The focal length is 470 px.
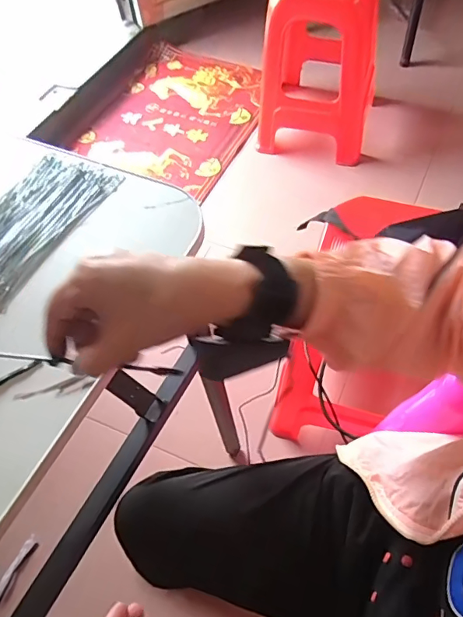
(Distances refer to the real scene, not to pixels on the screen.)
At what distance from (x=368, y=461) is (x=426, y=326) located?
196 millimetres

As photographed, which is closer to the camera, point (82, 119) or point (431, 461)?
point (431, 461)

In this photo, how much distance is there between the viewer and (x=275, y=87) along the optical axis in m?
1.472

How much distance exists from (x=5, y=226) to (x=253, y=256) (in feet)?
0.919

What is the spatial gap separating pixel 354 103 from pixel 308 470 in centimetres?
130.5

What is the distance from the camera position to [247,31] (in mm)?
2232

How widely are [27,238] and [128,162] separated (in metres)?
1.255

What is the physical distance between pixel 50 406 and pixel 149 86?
1.799 meters

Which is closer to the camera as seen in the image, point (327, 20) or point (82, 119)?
point (327, 20)

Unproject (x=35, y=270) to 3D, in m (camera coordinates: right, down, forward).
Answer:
(-0.173, -0.032, 0.443)

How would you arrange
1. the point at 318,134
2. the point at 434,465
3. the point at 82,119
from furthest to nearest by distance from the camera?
the point at 82,119 > the point at 318,134 > the point at 434,465

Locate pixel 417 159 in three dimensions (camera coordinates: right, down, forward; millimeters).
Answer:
(653, -517, 1616)

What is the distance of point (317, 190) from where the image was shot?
5.418 ft

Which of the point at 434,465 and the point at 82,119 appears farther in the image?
the point at 82,119

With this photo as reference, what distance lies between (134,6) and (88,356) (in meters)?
2.020

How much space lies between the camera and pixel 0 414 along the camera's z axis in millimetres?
373

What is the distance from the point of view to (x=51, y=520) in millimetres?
1021

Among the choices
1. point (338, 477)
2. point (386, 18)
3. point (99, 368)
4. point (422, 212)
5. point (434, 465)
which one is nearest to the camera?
point (99, 368)

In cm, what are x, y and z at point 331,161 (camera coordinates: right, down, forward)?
(34.7, -49.8, 160.4)

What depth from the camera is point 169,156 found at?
166.1cm

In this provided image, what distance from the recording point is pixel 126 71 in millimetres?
1902

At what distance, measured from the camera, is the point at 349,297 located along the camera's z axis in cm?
32.5

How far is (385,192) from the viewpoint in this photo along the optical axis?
1.660 m
